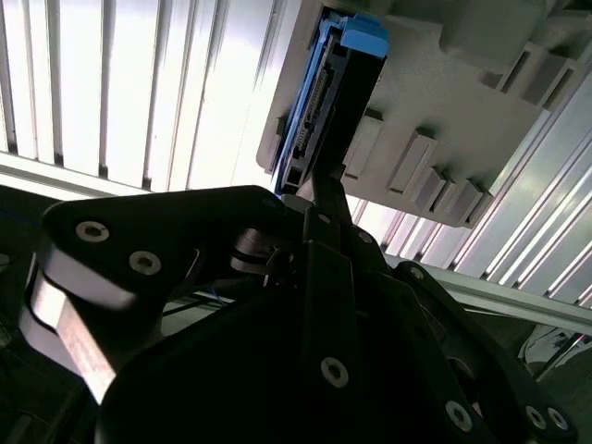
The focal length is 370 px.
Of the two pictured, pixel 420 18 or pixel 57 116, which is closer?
pixel 420 18

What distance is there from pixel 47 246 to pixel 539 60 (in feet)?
1.071

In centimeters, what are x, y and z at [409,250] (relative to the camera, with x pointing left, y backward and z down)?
(-11.6, -37.2, 3.1)

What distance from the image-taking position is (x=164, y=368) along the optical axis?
0.199ft

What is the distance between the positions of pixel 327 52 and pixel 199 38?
178 millimetres

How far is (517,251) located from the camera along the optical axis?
14.53 inches

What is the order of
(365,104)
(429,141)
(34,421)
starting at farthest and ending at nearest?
(34,421) → (429,141) → (365,104)

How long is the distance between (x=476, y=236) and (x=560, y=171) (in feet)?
0.295

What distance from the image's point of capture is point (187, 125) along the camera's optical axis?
12.23 inches

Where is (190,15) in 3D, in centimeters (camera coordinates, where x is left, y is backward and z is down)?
(7.7, -26.6, -15.0)

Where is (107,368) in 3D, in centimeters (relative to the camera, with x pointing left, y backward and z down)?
(3.3, -6.5, 2.7)

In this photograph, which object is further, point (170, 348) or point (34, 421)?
point (34, 421)

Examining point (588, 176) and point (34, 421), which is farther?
point (34, 421)

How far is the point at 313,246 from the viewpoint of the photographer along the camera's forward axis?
3.89 inches

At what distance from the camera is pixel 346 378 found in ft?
0.212

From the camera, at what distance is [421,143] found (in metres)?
0.296

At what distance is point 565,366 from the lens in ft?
5.268

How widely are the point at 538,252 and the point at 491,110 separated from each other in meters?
0.171

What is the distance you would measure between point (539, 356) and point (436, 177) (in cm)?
165.7

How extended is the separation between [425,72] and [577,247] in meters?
0.249

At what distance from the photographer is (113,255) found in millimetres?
72

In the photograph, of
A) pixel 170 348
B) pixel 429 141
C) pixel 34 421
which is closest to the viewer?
pixel 170 348

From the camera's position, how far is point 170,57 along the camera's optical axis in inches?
11.10
